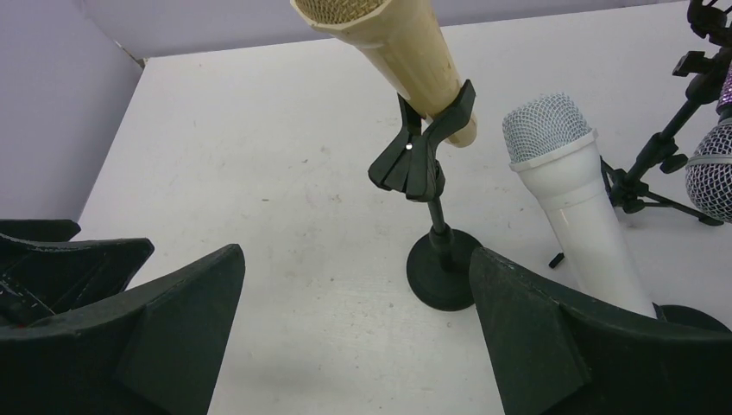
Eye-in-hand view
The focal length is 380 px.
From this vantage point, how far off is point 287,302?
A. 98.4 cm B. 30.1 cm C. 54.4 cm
C
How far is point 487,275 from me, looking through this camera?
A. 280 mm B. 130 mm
B
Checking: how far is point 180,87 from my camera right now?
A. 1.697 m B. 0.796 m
B
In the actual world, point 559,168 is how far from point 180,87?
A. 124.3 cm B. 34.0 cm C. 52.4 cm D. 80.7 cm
D
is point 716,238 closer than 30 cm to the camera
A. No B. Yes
A
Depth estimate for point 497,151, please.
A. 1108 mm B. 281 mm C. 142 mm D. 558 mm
D
